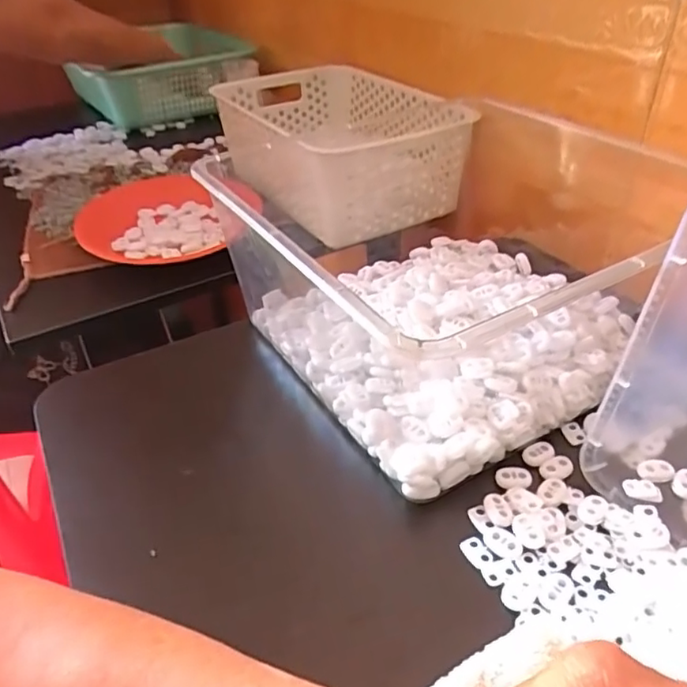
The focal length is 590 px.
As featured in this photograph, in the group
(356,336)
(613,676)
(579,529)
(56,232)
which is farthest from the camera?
(56,232)

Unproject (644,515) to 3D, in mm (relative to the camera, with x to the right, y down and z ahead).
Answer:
(173, 99, 341)

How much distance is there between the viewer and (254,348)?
0.488m

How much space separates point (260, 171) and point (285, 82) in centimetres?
17.2

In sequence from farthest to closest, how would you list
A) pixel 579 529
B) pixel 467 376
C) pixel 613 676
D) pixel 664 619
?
1. pixel 467 376
2. pixel 579 529
3. pixel 664 619
4. pixel 613 676

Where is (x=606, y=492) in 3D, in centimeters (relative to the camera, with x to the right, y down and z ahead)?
(16.0, 9.0, 36.0)

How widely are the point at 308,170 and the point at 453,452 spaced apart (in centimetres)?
38.4

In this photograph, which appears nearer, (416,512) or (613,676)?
(613,676)

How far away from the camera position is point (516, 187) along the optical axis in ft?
2.158

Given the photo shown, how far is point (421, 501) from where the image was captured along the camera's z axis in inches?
14.42

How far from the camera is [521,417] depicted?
14.93 inches

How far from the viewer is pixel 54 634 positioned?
9.56 inches

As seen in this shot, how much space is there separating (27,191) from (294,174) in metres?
0.351

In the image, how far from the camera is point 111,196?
690 millimetres

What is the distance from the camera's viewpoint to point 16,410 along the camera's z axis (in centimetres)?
81.8

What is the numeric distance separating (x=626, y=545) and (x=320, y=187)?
44.4 cm

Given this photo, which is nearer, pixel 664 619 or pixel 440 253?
pixel 664 619

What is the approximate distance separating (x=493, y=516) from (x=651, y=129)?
0.362m

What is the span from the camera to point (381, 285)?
0.526 metres

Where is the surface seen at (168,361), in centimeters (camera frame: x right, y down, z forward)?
(-13.9, 1.4, 47.3)

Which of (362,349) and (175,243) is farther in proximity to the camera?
(175,243)

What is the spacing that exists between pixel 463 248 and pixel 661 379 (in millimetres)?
254

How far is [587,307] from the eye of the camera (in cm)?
48.3
